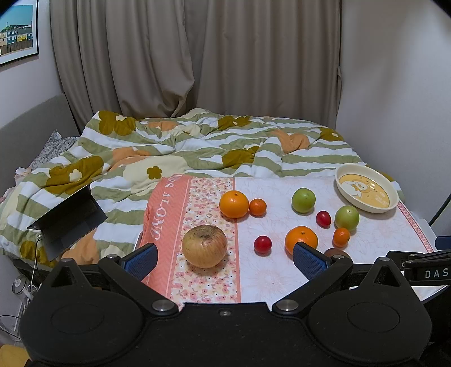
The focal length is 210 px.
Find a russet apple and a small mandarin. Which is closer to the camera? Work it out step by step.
Russet apple: pixel (204, 246), depth ≈ 30.5 cm
Small mandarin: pixel (257, 207), depth ≈ 42.3 cm
Comparison: 30.5 < 42.3
Closer: russet apple
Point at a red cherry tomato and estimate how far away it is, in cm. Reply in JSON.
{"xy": [262, 244], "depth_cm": 34.8}
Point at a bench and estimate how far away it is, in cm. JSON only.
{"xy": [375, 248], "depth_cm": 35.0}
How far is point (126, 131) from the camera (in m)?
1.027
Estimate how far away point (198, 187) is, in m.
0.510
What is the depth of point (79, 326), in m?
0.042
